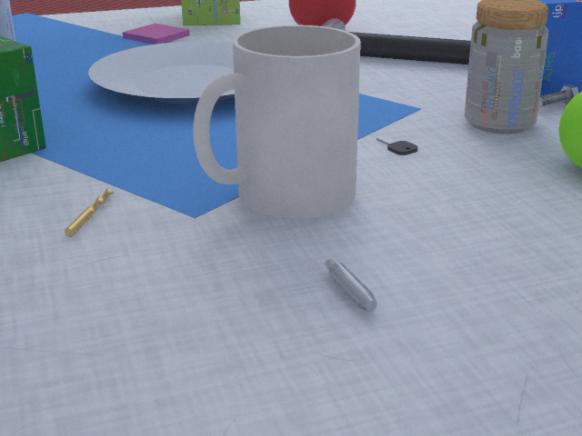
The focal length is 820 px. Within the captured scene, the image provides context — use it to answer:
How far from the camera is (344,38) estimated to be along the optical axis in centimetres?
54.7

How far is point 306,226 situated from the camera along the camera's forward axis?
53.0 centimetres

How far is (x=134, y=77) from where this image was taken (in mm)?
804

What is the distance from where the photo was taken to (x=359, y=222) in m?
0.54

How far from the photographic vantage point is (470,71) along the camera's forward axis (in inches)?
26.61

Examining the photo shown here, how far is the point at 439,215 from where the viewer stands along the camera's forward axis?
0.54 m

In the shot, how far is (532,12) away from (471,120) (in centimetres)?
10.1

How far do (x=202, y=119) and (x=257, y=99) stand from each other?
37mm

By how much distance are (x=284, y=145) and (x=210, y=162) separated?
47 millimetres

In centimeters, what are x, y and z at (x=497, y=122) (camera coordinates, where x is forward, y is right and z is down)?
(67.0, 17.0, -7.9)

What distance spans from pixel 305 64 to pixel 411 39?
0.40m

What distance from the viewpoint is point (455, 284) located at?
0.46 meters

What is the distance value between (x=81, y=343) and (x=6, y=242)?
5.06 inches

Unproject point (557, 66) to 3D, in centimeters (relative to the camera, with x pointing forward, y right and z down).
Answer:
(75.9, 24.9, -14.1)

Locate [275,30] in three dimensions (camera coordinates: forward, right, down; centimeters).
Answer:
(56.0, -1.1, -12.8)

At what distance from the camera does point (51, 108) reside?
0.74m

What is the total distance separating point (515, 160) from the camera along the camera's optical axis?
628 mm

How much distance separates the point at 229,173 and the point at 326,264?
100mm
